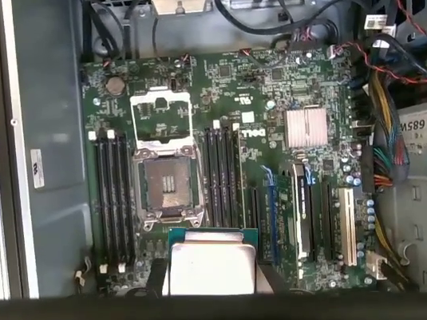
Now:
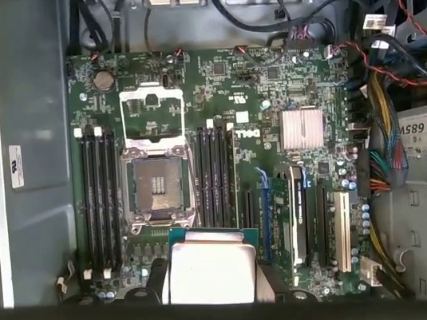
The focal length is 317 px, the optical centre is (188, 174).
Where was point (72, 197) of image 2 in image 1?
[87, 196]
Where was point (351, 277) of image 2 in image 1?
[357, 271]
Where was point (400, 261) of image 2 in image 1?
[404, 254]
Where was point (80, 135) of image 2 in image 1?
[94, 137]
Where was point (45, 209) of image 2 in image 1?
[63, 207]
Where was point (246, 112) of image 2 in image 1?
[251, 113]
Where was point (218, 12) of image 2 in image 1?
[222, 17]
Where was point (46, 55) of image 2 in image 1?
[62, 64]
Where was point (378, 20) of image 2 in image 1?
[379, 20]
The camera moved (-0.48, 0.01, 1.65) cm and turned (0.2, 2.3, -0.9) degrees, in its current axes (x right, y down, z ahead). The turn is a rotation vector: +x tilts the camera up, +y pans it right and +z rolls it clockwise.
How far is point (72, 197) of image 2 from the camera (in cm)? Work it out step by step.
Match in image 1: (87, 196)
Lens distortion: small
Corrected for the turn = (87, 196) rotated by (-0.2, -2.3, 0.9) degrees = (72, 196)
Disparity in y = 196 - 197 = -1 px, too small to triangulate
Depth ≈ 33.8 cm
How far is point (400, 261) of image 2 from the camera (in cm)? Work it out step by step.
Match in image 1: (404, 254)
Lens distortion: small
Corrected for the turn = (404, 254) rotated by (-0.2, -2.3, 0.9) degrees = (385, 256)
Disparity in x = 385 - 400 = -15 px
Pixels from centre = 385 - 188 = 197 px
Depth = (focal length × move right - pixels from centre × move ahead) / disparity = (317 × (-0.48) - 197 × 1.65) / (-15) = (-152.16 - 325.05) / (-15) = -477.21 / (-15) = 31.8 cm
